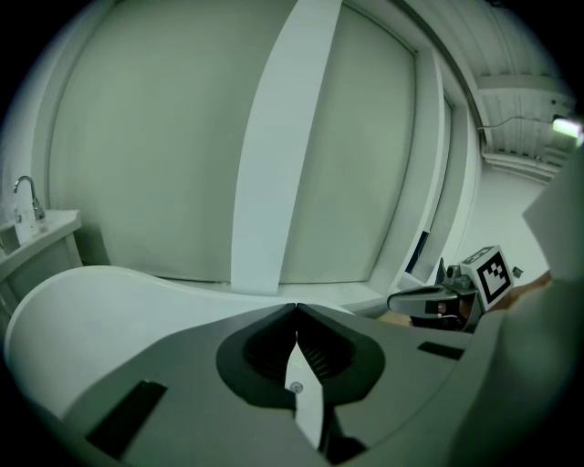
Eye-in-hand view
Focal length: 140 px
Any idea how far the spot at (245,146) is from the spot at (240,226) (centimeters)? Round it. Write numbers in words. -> twenty-nine centimetres
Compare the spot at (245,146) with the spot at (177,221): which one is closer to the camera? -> the spot at (245,146)
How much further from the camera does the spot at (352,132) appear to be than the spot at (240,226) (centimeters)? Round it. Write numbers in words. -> twelve centimetres
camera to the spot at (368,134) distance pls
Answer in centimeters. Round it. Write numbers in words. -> sixty-five centimetres
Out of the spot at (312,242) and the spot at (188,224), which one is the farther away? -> the spot at (312,242)
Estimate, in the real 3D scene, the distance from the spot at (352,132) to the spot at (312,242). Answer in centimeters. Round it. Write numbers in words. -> sixty-seven centimetres
